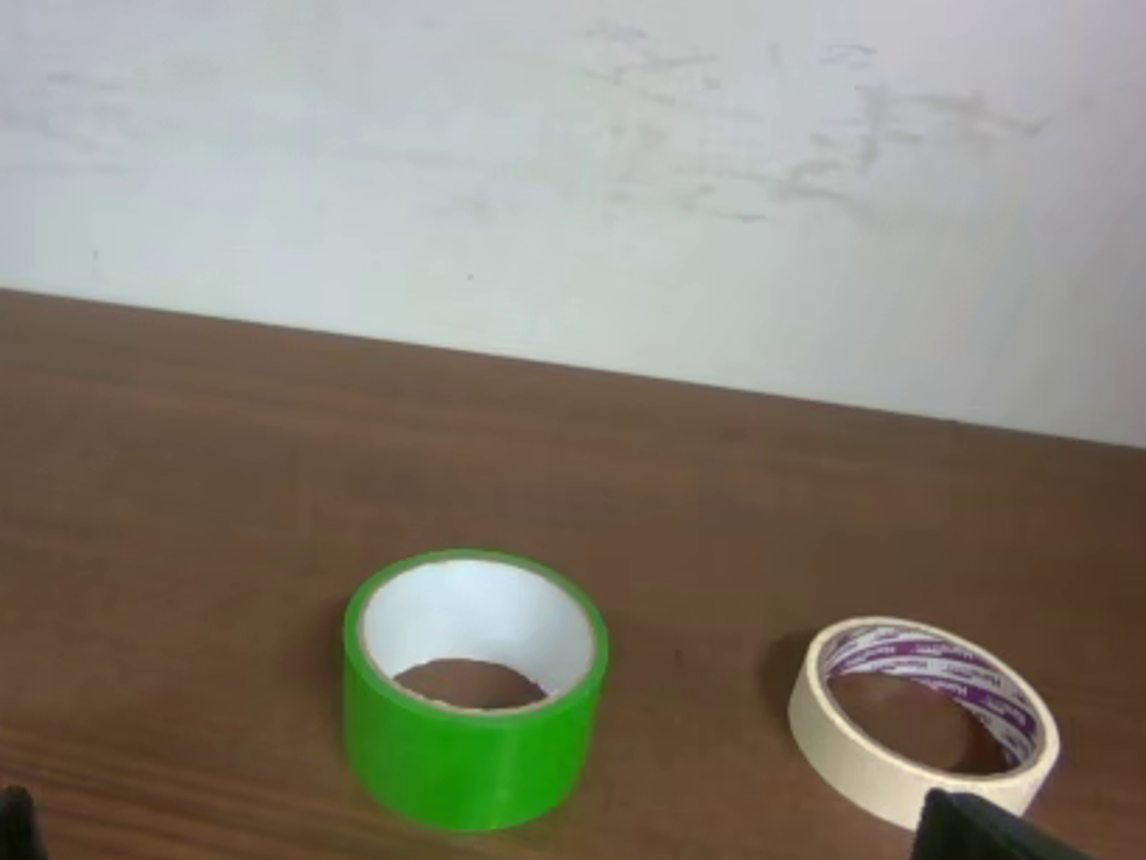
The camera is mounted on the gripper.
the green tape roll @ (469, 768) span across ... 8cm.
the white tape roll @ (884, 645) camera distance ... 37cm.
